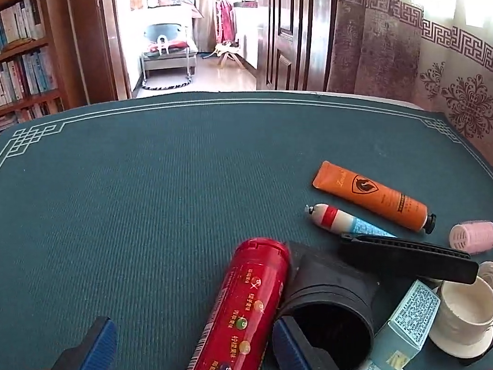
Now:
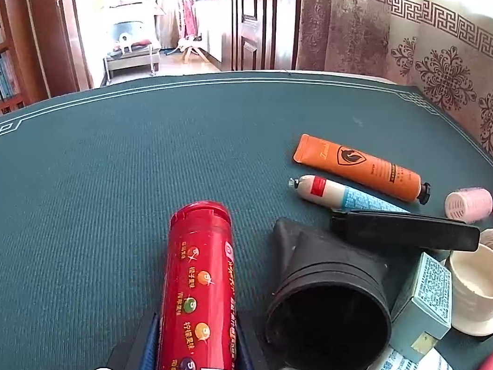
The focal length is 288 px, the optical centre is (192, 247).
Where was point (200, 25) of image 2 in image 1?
[237, 31]
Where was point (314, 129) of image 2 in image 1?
[337, 153]
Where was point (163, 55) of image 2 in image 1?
[199, 58]
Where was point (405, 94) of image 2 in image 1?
[429, 121]
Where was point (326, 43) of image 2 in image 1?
[357, 64]
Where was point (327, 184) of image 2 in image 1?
[338, 213]
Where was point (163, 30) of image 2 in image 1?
[201, 34]
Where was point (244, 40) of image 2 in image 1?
[280, 53]
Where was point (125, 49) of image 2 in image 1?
[162, 50]
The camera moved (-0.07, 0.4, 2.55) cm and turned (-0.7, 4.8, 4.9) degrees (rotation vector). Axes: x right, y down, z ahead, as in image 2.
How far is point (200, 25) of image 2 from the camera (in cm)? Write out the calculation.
In image 1: (237, 31)
Lens distortion: too large to triangulate
Depth ~ 303.5 cm
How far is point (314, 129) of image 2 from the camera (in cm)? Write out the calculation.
In image 1: (337, 153)
Lens distortion: too large to triangulate
Depth ~ 23.9 cm
